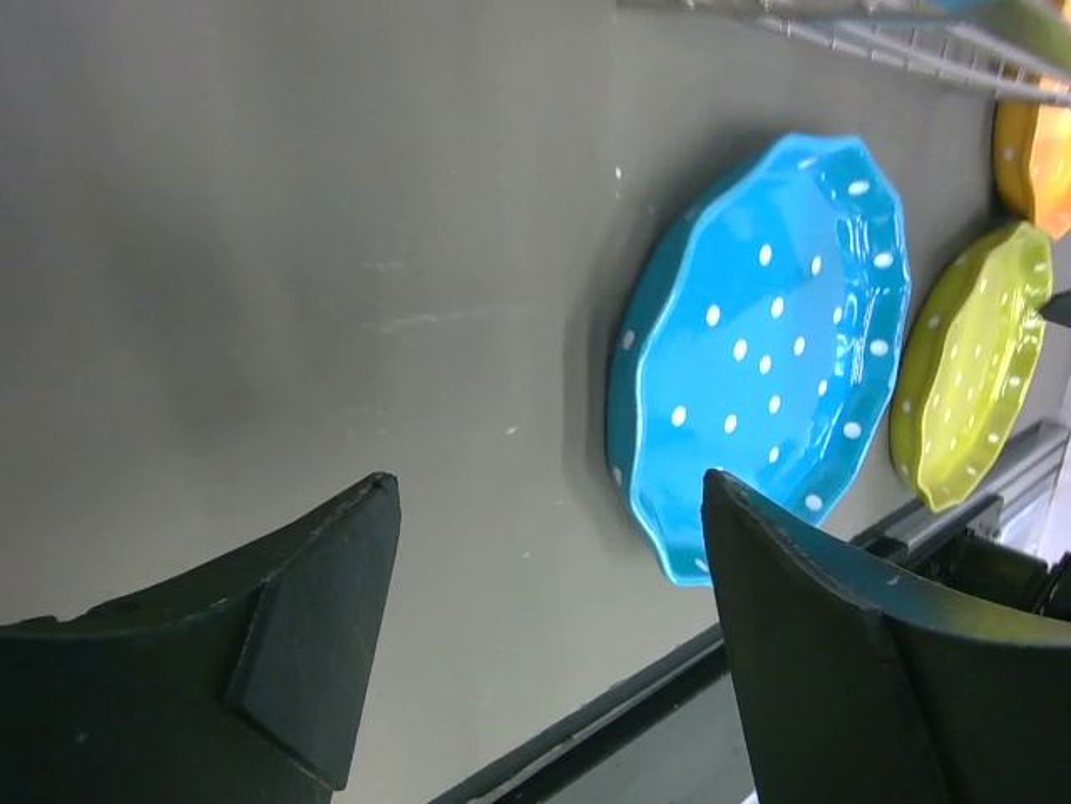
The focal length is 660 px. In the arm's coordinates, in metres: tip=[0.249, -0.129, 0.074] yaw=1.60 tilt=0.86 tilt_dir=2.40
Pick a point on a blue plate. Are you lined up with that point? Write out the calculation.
Blue plate: pixel (757, 355)
Going straight down, the gripper lands at: (419, 420)
Offset right in the picture: about 0.157 m
Offset up in the picture: about -0.001 m
Picture right, in the arm's axes = (cos(yaw), sin(yaw)) = (cos(1.60), sin(1.60)) = (-0.029, 1.000)
Picture up, in the arm's axes = (-sin(yaw), cos(yaw)) = (-1.000, -0.029)
Move = offset right * picture right + offset up * picture up = 0.157 * (-0.029, 1.000) + (-0.001) * (-1.000, -0.029) = (-0.004, 0.157) m
Goal = tip + move = (0.249, -0.129) + (-0.004, 0.157) = (0.245, 0.028) m
Distance to move = sqrt((-0.004)^2 + 0.157^2) = 0.157 m
Lined up (within 0.02 m)? 0.157 >= 0.02, so no
